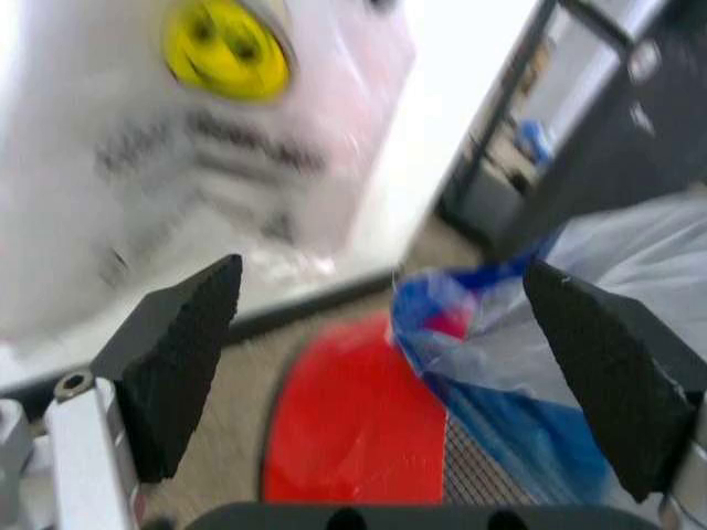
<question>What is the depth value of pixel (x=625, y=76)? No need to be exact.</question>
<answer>Approximately 62 cm.</answer>
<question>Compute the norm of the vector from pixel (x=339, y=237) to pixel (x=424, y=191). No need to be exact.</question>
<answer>Approximately 33 cm.</answer>
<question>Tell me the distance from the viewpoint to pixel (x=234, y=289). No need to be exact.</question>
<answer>Approximately 12 cm.</answer>
